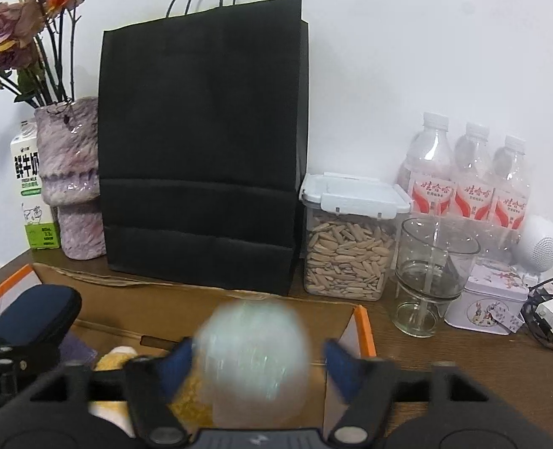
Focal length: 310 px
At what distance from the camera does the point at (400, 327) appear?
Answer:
About 0.309 m
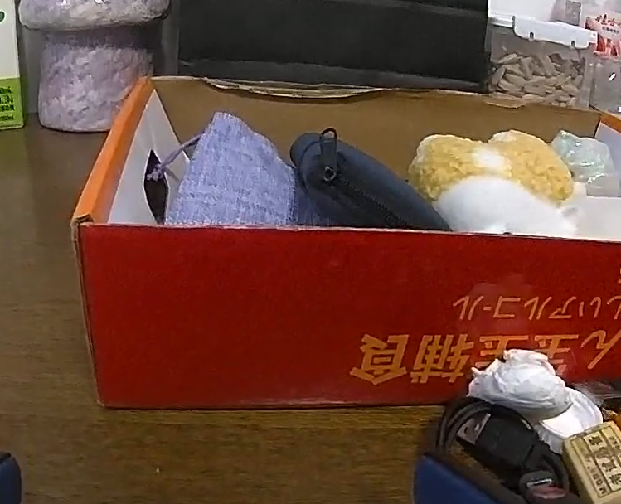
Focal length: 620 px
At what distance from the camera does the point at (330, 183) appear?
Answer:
About 0.242 m
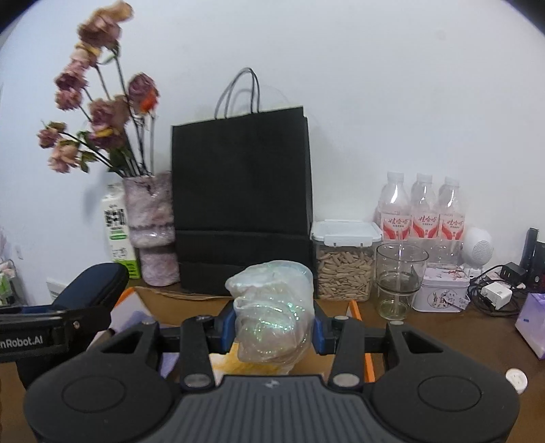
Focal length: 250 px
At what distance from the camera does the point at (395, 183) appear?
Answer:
About 0.414 m
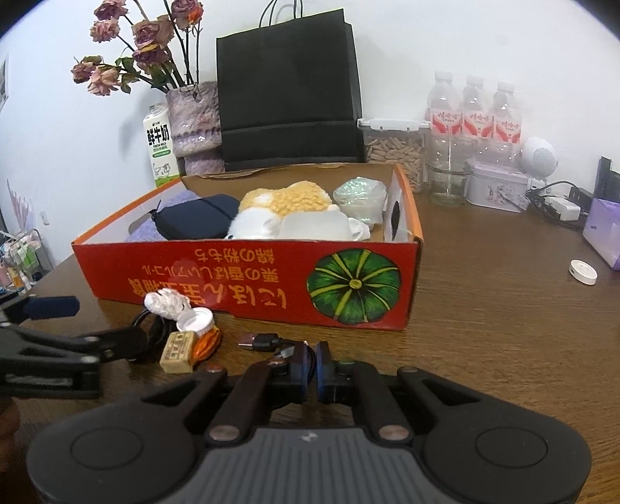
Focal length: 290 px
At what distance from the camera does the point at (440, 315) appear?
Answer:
About 0.207 m
